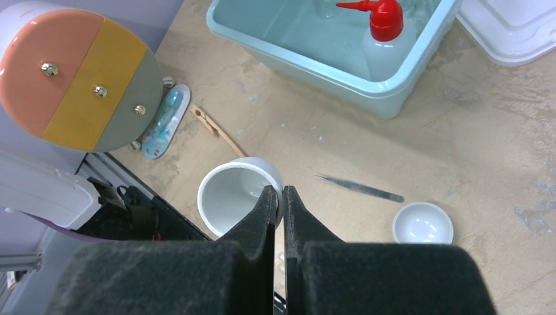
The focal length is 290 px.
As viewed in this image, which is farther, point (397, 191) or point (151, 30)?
point (151, 30)

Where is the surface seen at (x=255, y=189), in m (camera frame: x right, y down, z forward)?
(-0.016, 0.016, 0.167)

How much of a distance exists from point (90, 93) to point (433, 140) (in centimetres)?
53.7

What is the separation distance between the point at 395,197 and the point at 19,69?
21.64 inches

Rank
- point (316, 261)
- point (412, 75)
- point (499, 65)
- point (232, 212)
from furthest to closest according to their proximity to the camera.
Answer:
point (499, 65), point (412, 75), point (232, 212), point (316, 261)

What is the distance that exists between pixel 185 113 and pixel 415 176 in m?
0.439

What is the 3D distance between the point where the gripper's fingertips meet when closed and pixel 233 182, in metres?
0.028

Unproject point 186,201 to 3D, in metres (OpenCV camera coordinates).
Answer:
(-0.178, 0.071, 0.522)

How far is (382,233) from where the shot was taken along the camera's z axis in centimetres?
37.0

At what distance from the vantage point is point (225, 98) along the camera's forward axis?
0.540m

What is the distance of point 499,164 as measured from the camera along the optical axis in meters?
0.333

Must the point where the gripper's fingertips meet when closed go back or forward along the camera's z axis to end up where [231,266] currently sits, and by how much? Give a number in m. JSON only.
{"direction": "back", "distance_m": 0.114}

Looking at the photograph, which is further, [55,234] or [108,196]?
[55,234]

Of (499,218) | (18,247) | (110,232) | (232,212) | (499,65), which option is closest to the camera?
(232,212)

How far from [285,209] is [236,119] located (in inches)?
16.86

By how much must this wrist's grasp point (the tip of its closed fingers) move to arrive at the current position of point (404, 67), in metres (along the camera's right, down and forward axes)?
(0.116, -0.104, 0.117)

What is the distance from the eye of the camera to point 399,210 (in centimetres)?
34.7

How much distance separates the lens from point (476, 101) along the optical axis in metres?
0.359

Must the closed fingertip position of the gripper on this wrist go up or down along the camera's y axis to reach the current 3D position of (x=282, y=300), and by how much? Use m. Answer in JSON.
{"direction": "down", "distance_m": 0.037}

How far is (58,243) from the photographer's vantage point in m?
0.651

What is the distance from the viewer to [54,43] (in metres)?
0.415

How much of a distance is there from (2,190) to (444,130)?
0.526 m

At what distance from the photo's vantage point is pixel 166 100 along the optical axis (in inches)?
23.26

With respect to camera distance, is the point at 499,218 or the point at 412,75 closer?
the point at 412,75

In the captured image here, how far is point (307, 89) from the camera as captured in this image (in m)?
0.468

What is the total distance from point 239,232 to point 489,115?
0.384 m

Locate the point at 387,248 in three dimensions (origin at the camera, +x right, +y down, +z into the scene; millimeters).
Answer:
(13, 10, 34)
